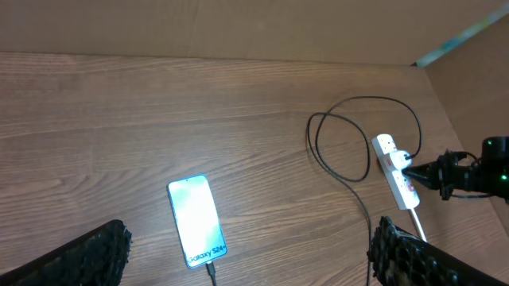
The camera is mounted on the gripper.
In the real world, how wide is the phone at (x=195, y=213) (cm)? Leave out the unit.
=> 7.6
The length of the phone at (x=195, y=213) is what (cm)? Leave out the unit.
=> 15.5
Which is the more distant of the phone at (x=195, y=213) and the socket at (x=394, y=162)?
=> socket
